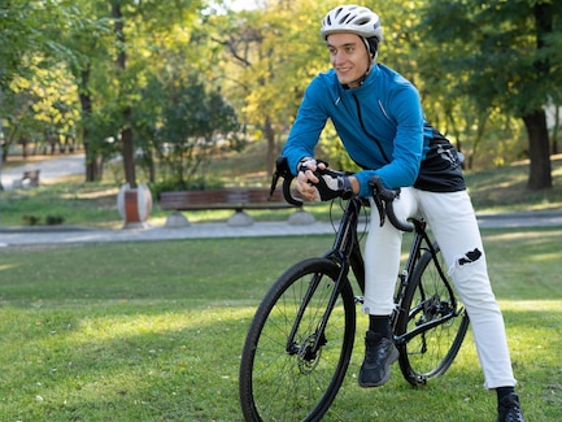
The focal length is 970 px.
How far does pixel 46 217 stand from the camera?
2686 cm

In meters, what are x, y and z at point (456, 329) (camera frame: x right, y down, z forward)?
(1.02, 0.68, 5.58)

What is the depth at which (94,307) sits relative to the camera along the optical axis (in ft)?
26.8

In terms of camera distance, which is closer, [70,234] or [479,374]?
[479,374]

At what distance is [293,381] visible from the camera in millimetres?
4461

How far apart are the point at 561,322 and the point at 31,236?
741 inches

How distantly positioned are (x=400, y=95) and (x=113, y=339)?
2821 mm

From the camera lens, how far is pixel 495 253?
16233 millimetres

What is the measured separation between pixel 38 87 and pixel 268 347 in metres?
17.2

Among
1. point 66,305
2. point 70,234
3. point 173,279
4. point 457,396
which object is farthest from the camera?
point 70,234

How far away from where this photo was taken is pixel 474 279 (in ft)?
14.6

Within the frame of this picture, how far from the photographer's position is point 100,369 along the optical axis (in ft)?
17.7

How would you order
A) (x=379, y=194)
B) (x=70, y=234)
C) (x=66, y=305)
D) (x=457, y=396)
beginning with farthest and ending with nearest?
(x=70, y=234), (x=66, y=305), (x=457, y=396), (x=379, y=194)

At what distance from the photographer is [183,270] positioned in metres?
15.4

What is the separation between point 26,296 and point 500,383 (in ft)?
27.1

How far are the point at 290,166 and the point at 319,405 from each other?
115 centimetres

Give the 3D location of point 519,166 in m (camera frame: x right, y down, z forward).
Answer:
(8.83, -1.63, 35.51)

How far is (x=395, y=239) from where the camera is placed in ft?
14.5

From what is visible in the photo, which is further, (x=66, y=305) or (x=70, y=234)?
(x=70, y=234)

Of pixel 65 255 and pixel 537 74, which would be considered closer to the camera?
pixel 65 255

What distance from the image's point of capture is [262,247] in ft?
61.0

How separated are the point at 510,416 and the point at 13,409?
2.36 meters

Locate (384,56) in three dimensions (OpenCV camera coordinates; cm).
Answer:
(323, -481, 3000)
